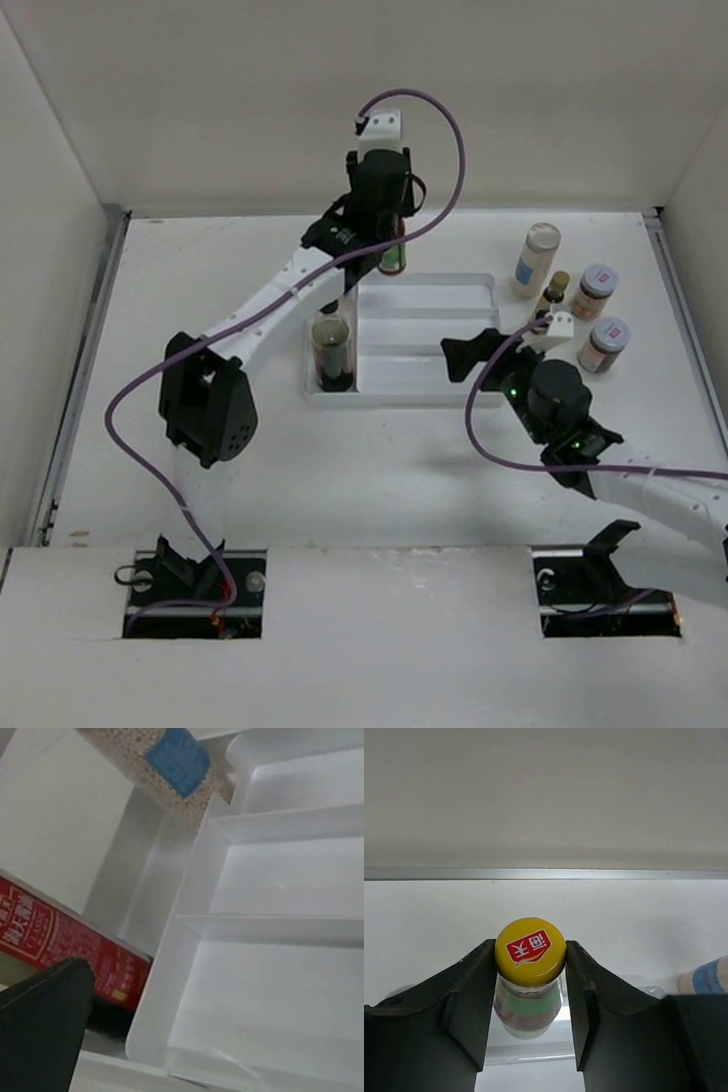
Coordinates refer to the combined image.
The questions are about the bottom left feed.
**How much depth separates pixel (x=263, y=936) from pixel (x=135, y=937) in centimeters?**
~8.4cm

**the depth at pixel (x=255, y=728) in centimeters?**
~40.9cm

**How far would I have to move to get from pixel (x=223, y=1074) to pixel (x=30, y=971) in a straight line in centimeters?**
~13.1cm

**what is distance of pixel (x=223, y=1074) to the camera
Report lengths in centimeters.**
~33.6cm

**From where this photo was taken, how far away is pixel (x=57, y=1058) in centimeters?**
~13.0cm

